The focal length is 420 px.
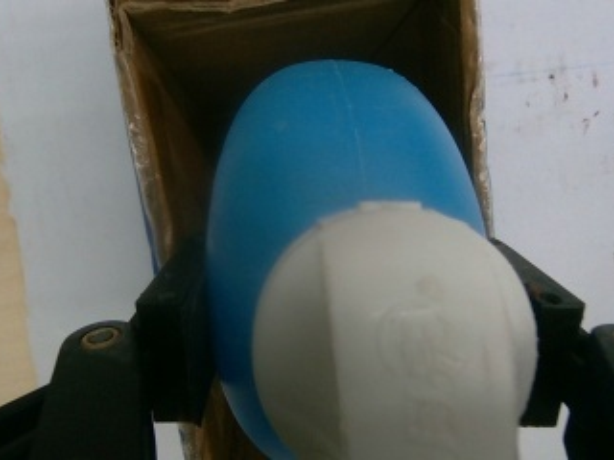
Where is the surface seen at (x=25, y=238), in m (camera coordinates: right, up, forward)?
(-0.190, -0.006, 0.275)

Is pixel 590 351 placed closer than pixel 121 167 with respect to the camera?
Yes

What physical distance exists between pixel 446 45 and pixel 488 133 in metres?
0.182

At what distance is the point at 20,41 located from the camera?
26.4 centimetres

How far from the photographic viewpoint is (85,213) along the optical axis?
27.6 cm

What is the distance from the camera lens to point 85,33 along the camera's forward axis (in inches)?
10.47

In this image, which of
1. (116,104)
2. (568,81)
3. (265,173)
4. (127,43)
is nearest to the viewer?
(265,173)

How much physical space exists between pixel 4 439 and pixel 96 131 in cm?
24.8

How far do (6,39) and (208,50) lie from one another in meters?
0.215

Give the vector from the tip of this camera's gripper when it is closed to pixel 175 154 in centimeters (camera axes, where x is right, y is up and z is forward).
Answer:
(-5.2, 3.4, 2.9)

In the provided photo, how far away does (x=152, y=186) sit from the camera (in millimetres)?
113

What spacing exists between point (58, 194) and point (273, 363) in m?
0.270

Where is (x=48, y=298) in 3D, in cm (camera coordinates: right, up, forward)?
(-17.7, -4.7, 27.9)

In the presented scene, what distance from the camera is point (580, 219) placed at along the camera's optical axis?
30.1 centimetres

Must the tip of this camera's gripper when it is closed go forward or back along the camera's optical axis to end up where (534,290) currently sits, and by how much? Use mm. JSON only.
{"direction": "back", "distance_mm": 34}

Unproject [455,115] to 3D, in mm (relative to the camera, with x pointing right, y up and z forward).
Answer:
(45, 35, 127)

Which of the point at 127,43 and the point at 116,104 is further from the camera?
the point at 116,104

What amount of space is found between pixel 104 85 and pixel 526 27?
28.7 centimetres

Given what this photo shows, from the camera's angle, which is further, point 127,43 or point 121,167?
point 121,167

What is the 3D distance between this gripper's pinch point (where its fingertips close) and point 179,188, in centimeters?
5.8

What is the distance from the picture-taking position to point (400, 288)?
0.182 feet

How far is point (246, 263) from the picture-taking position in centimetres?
7.3

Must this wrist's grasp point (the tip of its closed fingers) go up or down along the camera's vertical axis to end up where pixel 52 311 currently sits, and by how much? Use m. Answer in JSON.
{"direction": "down", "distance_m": 0.048}

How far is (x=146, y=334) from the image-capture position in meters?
0.071

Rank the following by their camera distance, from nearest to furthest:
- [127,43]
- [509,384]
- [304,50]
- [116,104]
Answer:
1. [509,384]
2. [127,43]
3. [304,50]
4. [116,104]

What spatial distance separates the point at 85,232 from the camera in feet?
0.908

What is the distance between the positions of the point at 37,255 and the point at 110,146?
9.0cm
